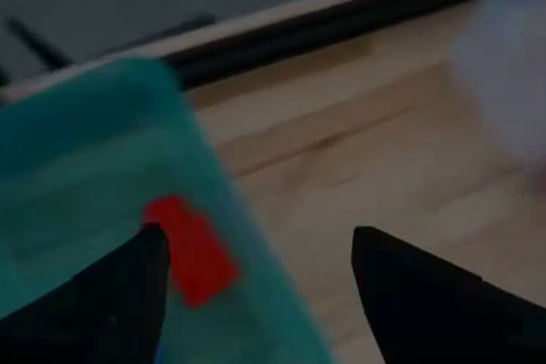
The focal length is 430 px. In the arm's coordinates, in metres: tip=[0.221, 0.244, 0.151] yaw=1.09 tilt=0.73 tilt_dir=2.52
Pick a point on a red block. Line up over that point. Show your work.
Red block: pixel (188, 248)
Where the gripper would land: (213, 302)
Offset right in the picture ≈ -0.017 m
Offset up in the picture ≈ 0.024 m
Picture right, in the arm's axes = (cos(yaw), sin(yaw)) = (cos(1.09), sin(1.09)) = (0.462, 0.887)
Picture up, in the arm's axes = (-sin(yaw), cos(yaw)) = (-0.887, 0.462)
Move = offset right · picture right + offset up · picture up = -0.017 · (0.462, 0.887) + 0.024 · (-0.887, 0.462) = (-0.029, -0.004) m
Goal = tip + move = (0.221, 0.244) + (-0.029, -0.004) = (0.192, 0.240) m
Length of the move = √((-0.029)² + (-0.004)²) = 0.029 m
Lined up before the move (within 0.02 m)? 0.029 ≥ 0.02, so no
